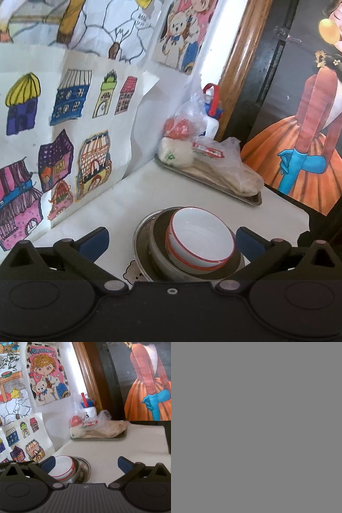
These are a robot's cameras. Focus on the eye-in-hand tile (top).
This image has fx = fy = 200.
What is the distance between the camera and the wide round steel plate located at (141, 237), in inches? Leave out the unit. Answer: 9.9
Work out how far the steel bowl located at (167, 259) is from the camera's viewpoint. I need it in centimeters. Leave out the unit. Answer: 20.5
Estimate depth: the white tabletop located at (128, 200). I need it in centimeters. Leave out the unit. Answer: 35.4
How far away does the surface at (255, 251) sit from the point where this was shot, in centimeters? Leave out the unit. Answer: 10.5
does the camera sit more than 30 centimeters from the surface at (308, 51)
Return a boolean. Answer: True
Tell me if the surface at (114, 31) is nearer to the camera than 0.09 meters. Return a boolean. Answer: False
